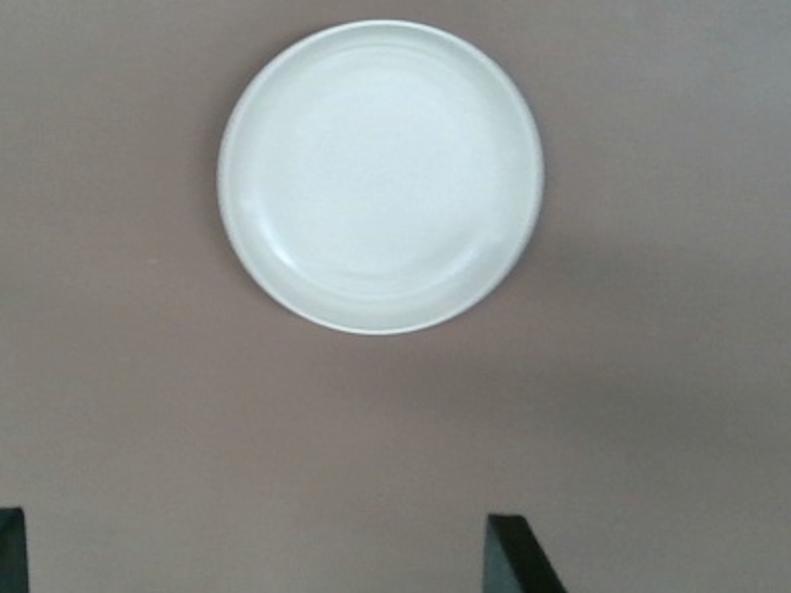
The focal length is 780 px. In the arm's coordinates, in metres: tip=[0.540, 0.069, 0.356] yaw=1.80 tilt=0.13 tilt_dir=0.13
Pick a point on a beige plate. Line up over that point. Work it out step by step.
Beige plate: at (382, 176)
Where the gripper would land: (297, 205)
Offset right in the image ≈ 0.055 m
Offset up in the image ≈ 0.019 m
Image right, in the arm's axes = (cos(yaw), sin(yaw)) = (cos(1.80), sin(1.80)) = (-0.227, 0.974)
Image up, in the arm's axes = (-sin(yaw), cos(yaw)) = (-0.974, -0.227)
Move = offset right * image right + offset up * image up = 0.055 * (-0.227, 0.974) + 0.019 * (-0.974, -0.227) = (-0.031, 0.049) m
Target = tip + move = (0.540, 0.069) + (-0.031, 0.049) = (0.509, 0.118) m
Distance to move = sqrt((-0.031)^2 + 0.049^2) = 0.058 m
Lined up already (within 0.02 m)? 0.058 >= 0.02, so no
